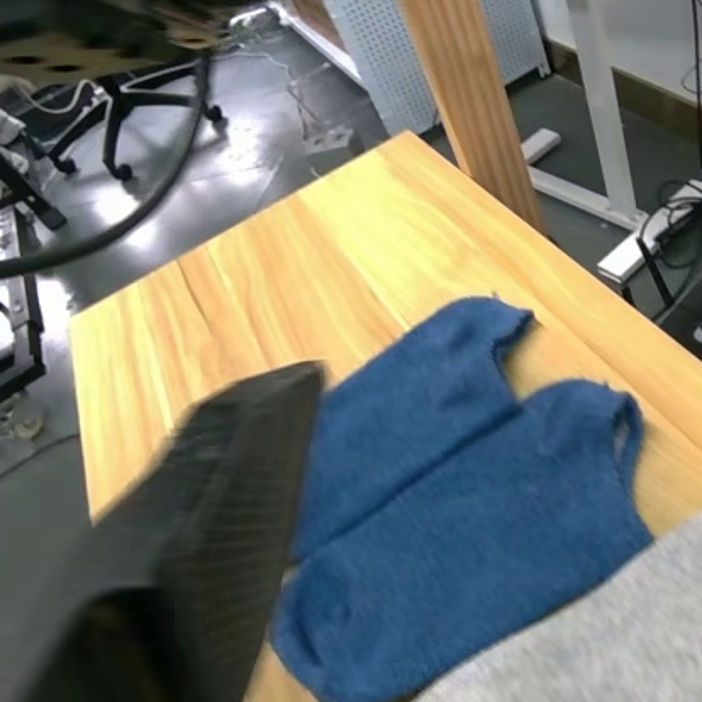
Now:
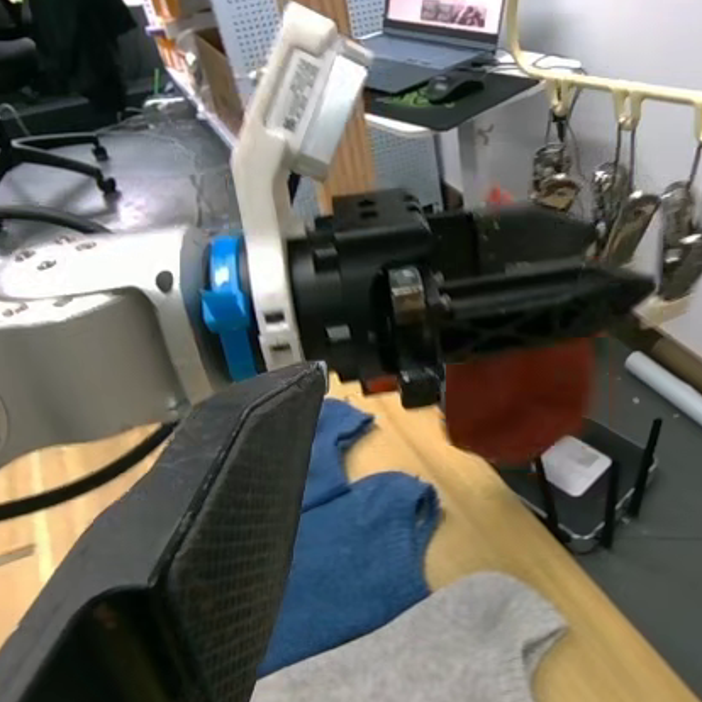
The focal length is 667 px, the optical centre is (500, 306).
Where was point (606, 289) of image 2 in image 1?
moved
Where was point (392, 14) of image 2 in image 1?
out of view
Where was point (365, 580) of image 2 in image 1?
[564, 528]
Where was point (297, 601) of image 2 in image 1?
[483, 561]
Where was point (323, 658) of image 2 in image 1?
[529, 637]
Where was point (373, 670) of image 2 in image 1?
[599, 651]
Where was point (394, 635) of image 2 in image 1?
[617, 600]
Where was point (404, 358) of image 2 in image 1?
moved
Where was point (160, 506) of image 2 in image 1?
on the gripper
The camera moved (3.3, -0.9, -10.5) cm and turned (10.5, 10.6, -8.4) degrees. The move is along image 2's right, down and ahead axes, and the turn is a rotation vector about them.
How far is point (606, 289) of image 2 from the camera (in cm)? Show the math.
Same point in image 1: it moved, so can't triangulate
Depth by eye: about 21.3 cm
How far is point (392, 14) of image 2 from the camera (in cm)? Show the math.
Same point in image 1: out of view, so can't triangulate
Depth by eye: about 147.1 cm
